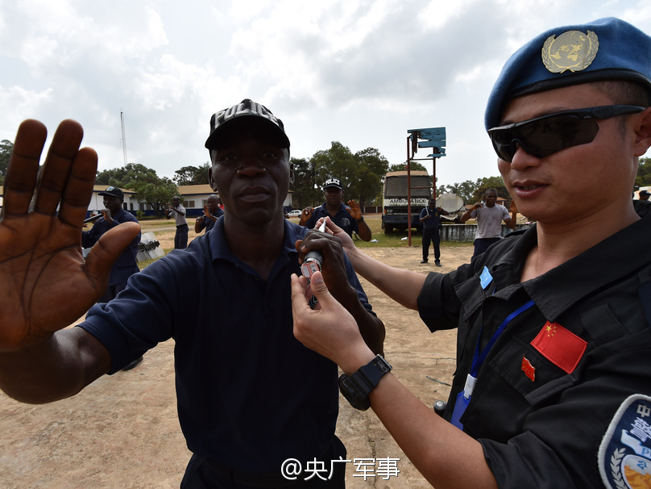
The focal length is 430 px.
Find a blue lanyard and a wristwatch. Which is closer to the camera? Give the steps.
Blue lanyard: at (494, 338), depth ≈ 45.2 cm
Wristwatch: at (363, 382), depth ≈ 40.0 cm
Comparison: 40.0 < 45.2
Answer: wristwatch
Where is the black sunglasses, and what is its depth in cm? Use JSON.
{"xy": [553, 131], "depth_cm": 41.4}
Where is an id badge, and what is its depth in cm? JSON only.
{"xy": [462, 401], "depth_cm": 46.9}
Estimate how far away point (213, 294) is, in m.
0.523
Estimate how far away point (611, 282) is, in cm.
38.9
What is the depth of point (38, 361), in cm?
37.8
